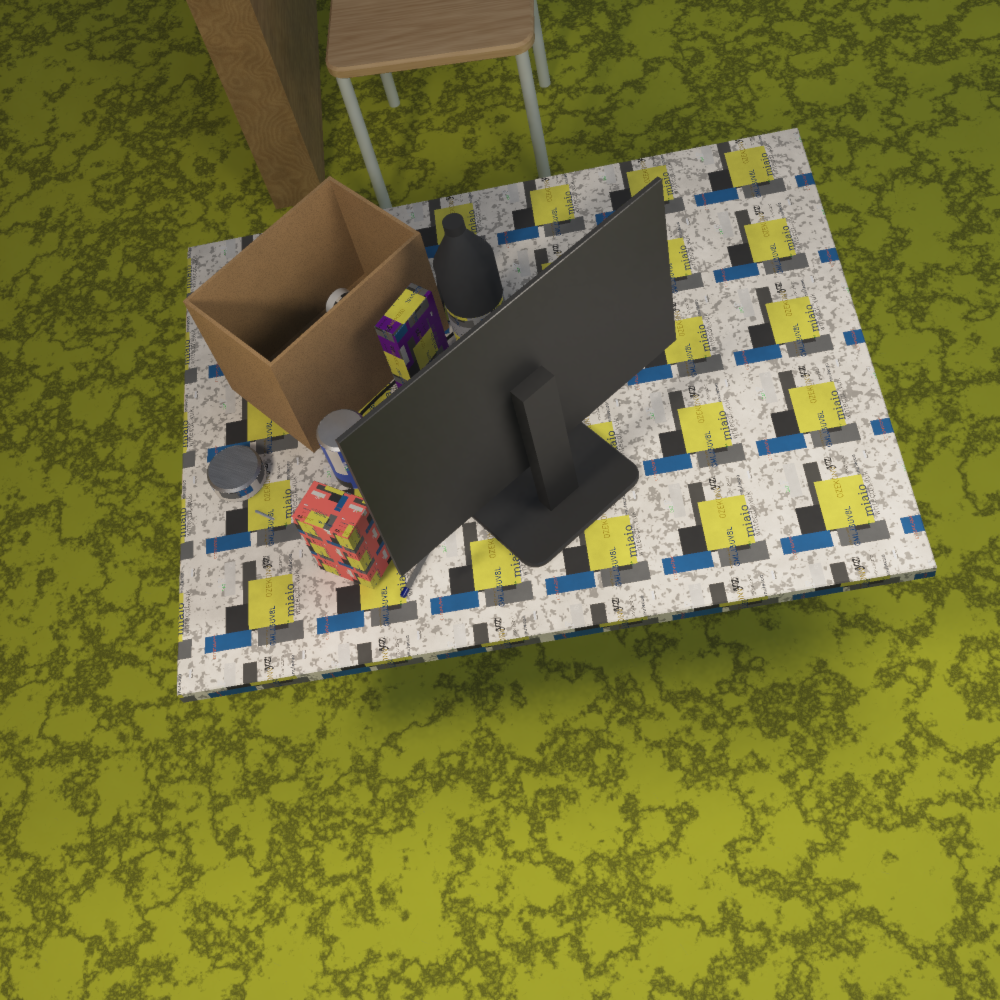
- Next, the distance between the can @ (236, 473) and the monitor @ (523, 402).
- approximately 0.54 m
- Looking at this photo, what's the depth of point (831, 932)?
- approximately 2.23 m
- how far is the box @ (341, 534) from point (831, 932) in real life
- approximately 1.08 m
- Which of the monitor @ (523, 402) or the can @ (236, 473) is the shorter distance from the camera?
- the monitor
- How far off is the box @ (341, 534) from whoever took this picture?
- approximately 1.83 m
- the depth at point (437, 326)?
- approximately 2.02 m
